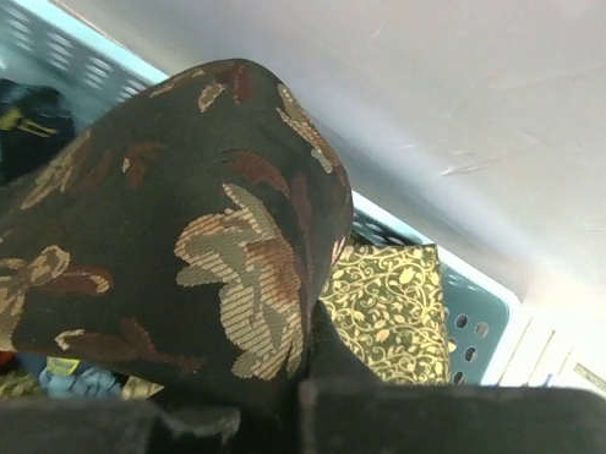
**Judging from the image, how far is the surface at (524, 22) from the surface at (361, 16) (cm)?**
distance from the surface at (524, 22) to the surface at (361, 16) is roughly 4.4 centimetres

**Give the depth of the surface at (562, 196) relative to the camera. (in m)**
Looking through the camera, the surface at (562, 196) is about 0.173 metres away.

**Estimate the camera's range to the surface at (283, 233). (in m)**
From the lens, the surface at (283, 233) is about 0.095 metres away.

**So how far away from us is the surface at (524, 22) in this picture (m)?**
Measured from the camera, the surface at (524, 22) is 0.107 metres away.

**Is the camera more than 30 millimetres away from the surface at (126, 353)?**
Yes.

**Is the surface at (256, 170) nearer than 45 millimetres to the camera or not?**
No.

